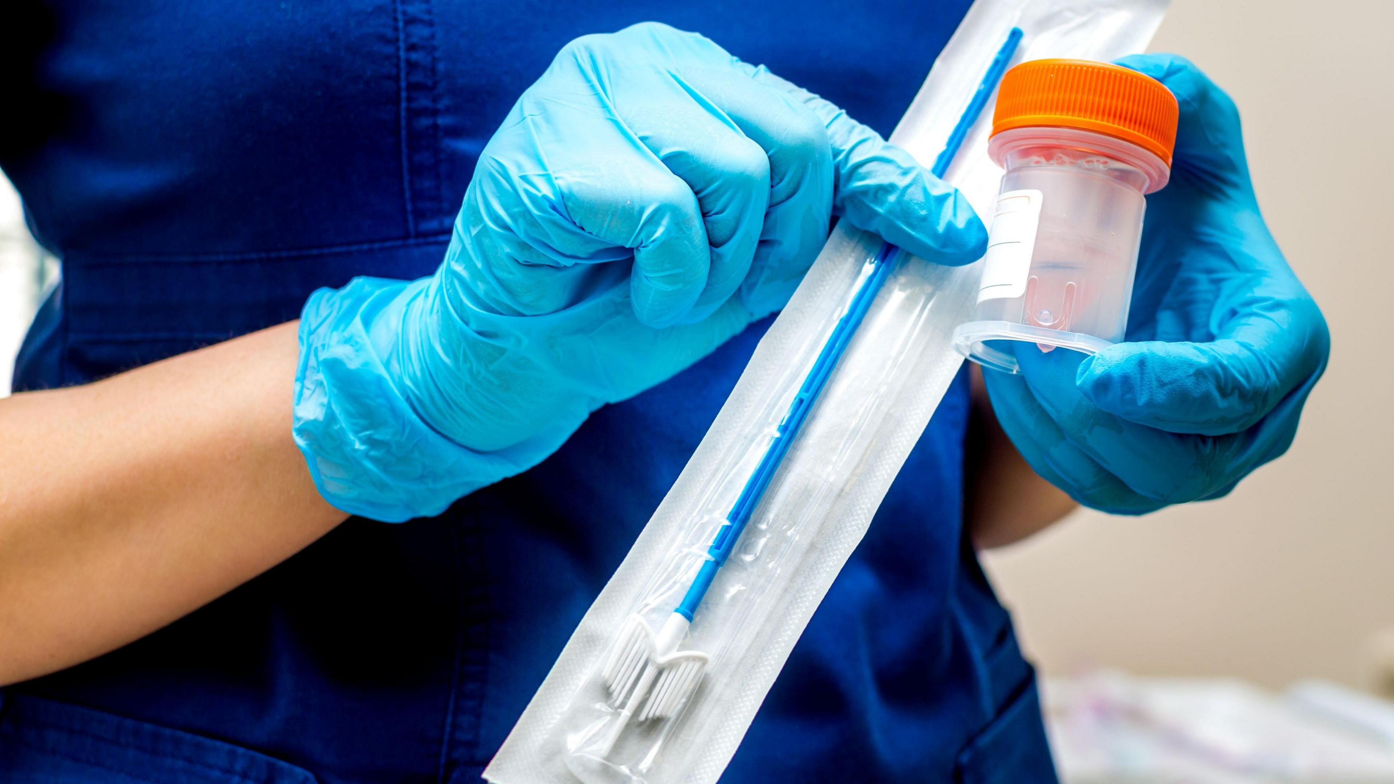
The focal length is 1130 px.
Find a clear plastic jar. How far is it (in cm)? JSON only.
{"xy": [1065, 211], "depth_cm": 25.5}
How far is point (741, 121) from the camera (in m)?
0.268
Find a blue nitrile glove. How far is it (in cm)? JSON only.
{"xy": [595, 264], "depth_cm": 28.2}
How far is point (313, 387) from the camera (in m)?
0.291
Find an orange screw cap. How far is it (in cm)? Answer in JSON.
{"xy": [1089, 102], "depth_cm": 24.5}
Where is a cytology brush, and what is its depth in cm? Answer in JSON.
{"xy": [661, 659], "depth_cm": 26.6}
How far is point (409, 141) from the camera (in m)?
0.313
